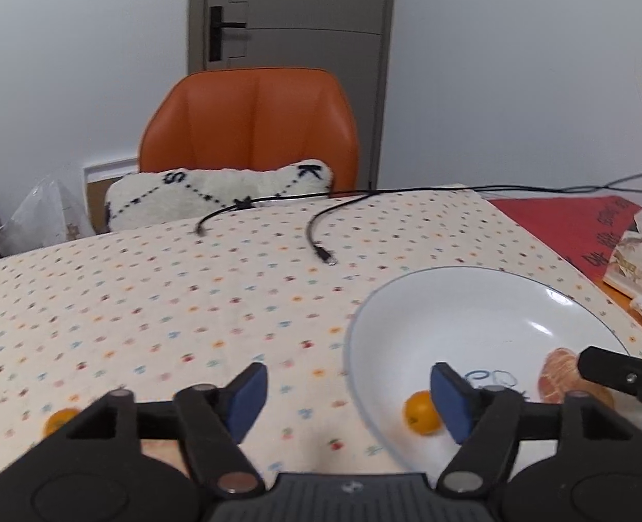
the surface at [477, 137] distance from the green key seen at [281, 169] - not visible
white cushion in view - yes
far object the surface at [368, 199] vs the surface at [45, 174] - the surface at [45, 174]
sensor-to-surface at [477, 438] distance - 2.8 inches
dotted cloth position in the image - [149, 306]
